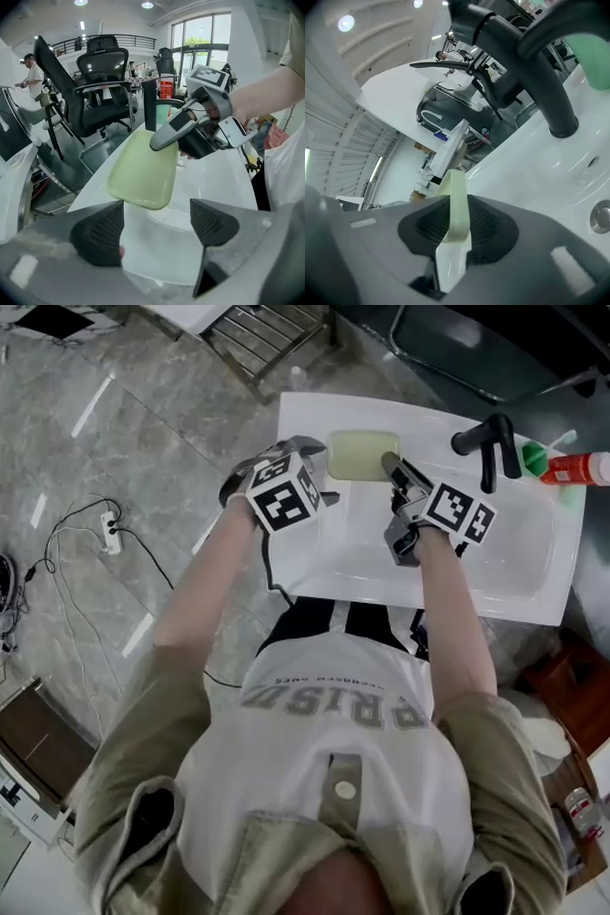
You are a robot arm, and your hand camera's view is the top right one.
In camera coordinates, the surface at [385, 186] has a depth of 3.77 metres.
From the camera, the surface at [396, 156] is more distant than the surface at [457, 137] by 3.47 metres.
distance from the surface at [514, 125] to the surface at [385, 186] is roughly 5.63 metres
